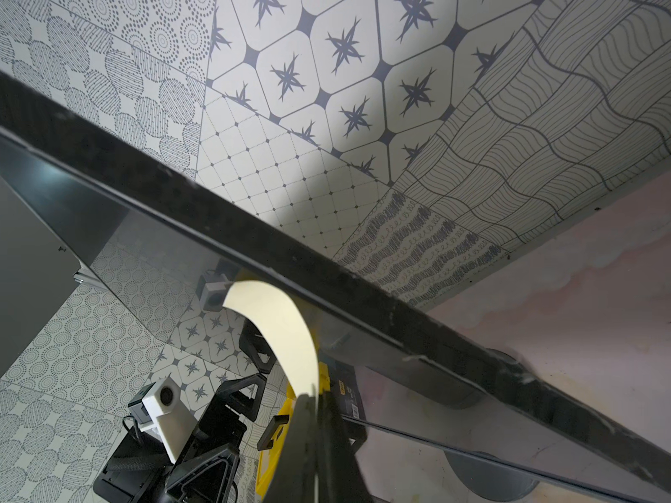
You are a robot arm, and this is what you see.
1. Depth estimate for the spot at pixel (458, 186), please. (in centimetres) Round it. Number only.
49
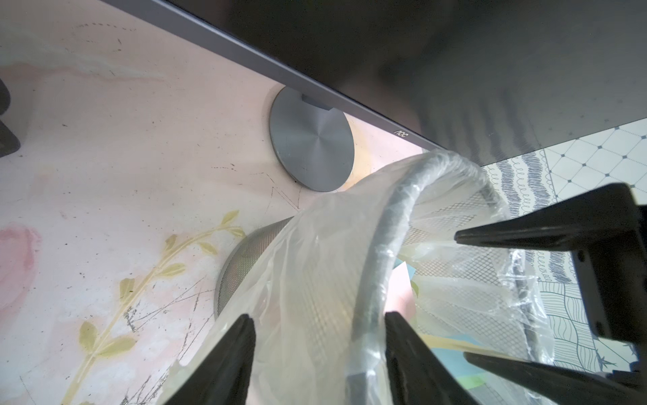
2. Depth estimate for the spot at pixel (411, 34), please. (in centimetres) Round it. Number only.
15
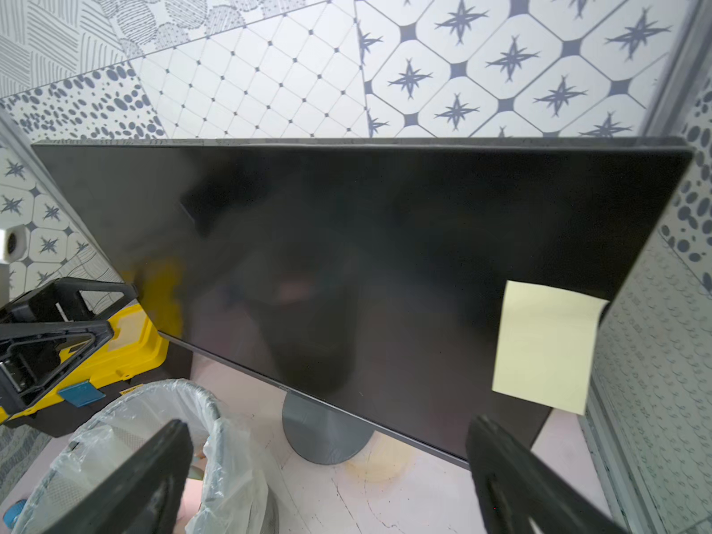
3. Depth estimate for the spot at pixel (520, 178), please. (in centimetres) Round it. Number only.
17
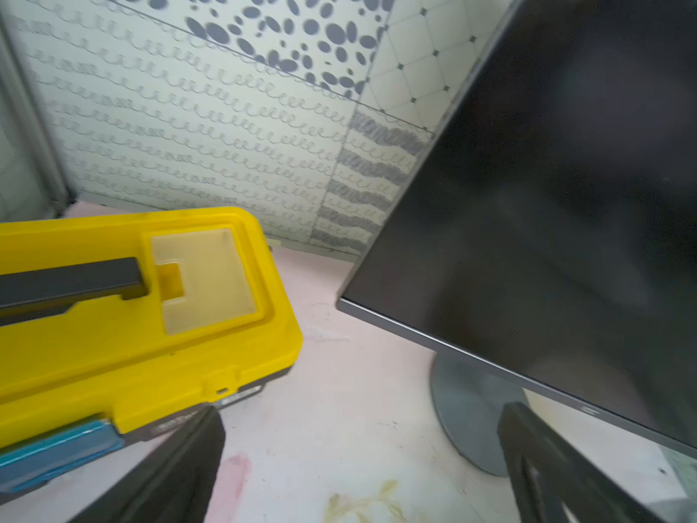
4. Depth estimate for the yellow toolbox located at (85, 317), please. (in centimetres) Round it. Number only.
22
